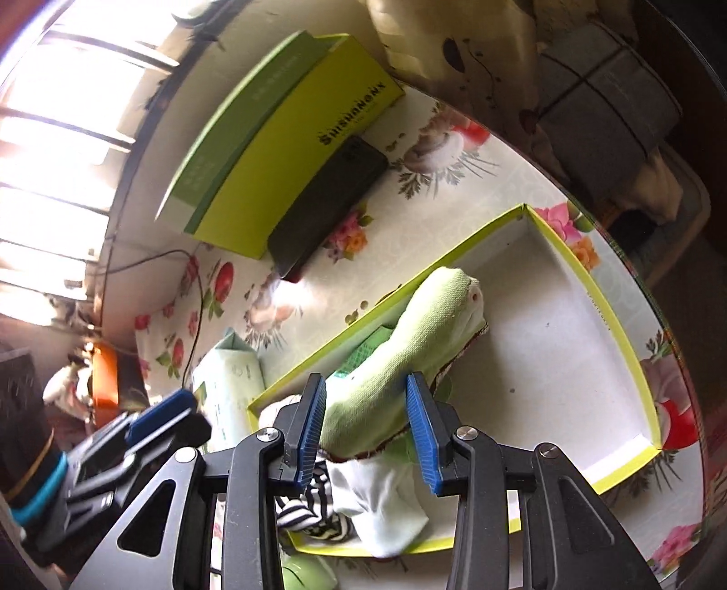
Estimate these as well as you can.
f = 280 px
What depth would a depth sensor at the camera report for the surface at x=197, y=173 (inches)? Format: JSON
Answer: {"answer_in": 8.5}
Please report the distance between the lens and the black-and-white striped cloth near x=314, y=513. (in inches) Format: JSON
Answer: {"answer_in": 6.6}
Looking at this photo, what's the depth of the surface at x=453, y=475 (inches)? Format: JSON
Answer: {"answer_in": 2.6}
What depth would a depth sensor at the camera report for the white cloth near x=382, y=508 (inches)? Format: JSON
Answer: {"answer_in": 5.2}
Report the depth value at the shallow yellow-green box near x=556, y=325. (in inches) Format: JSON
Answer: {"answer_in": 5.1}
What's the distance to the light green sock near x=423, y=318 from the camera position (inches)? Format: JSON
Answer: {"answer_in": 4.9}
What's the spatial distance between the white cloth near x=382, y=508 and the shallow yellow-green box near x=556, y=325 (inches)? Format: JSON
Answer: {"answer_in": 5.7}
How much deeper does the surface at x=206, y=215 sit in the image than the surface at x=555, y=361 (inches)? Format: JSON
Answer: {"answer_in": 5.0}
